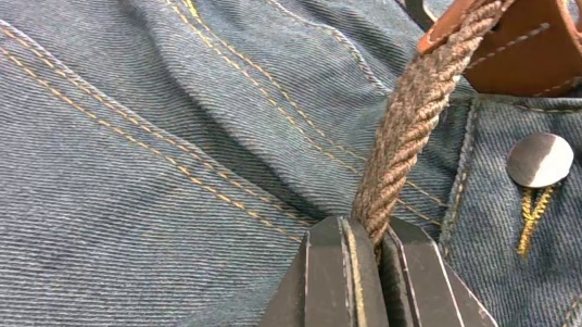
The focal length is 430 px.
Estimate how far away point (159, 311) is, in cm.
10.4
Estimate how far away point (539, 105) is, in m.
0.117
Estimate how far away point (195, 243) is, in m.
0.115
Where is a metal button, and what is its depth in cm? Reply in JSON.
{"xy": [539, 161], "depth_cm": 11.2}
